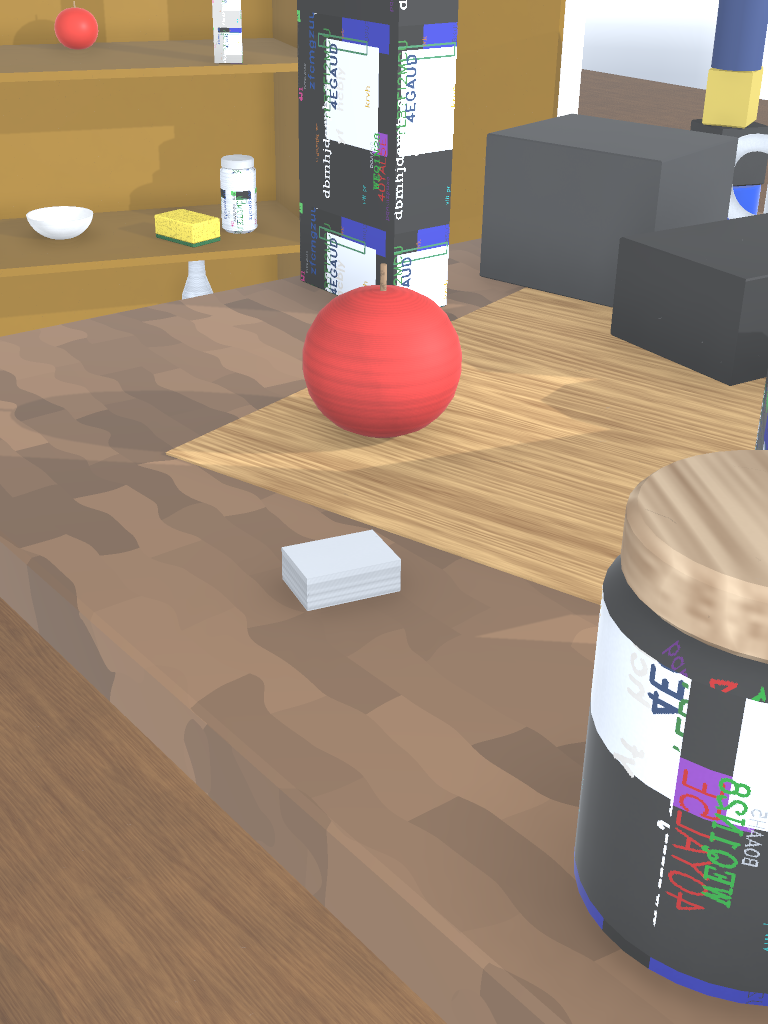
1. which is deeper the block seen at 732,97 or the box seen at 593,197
The block
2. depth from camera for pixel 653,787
0.248 m
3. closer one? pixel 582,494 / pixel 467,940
Pixel 467,940
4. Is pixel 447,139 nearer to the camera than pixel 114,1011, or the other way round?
Pixel 447,139
